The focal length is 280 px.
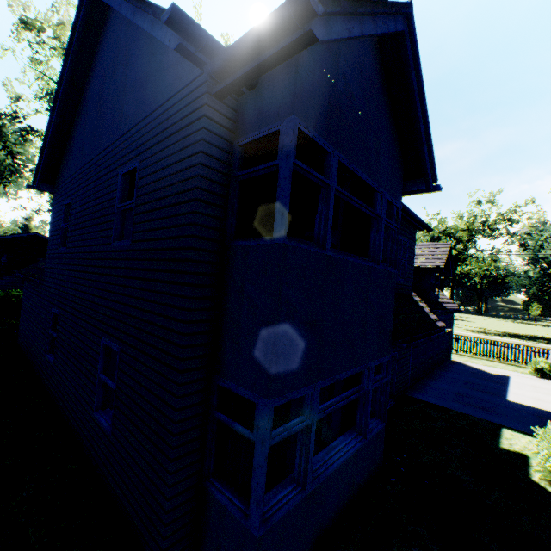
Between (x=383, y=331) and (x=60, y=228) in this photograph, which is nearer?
(x=383, y=331)

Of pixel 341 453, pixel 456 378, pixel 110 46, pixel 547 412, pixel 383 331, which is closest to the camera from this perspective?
pixel 341 453

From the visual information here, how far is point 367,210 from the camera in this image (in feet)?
17.1

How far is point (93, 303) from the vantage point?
249 inches

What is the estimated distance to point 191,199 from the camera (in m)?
3.84

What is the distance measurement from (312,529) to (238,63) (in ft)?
21.2

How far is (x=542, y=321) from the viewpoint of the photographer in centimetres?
7844

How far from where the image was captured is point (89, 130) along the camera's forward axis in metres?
7.83

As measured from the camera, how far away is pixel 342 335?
15.1 ft

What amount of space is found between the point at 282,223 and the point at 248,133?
1612 mm

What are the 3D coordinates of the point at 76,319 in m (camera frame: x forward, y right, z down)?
(7.13, -5.16, 1.15)

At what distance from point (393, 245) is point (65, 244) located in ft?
33.5

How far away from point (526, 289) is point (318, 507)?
4087 inches

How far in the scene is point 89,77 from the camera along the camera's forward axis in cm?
834

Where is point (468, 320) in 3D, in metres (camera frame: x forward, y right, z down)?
(56.12, 39.38, 9.21)

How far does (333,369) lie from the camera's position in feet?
14.5

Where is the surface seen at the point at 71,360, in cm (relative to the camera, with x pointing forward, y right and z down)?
(714, -530, 220)

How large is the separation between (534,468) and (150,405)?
29.9 feet

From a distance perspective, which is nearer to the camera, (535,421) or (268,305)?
(268,305)

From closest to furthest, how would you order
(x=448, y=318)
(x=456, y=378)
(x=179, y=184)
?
(x=179, y=184)
(x=456, y=378)
(x=448, y=318)

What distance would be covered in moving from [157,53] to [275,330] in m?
5.47

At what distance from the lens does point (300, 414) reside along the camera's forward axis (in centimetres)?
856

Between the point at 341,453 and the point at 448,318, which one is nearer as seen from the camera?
the point at 341,453
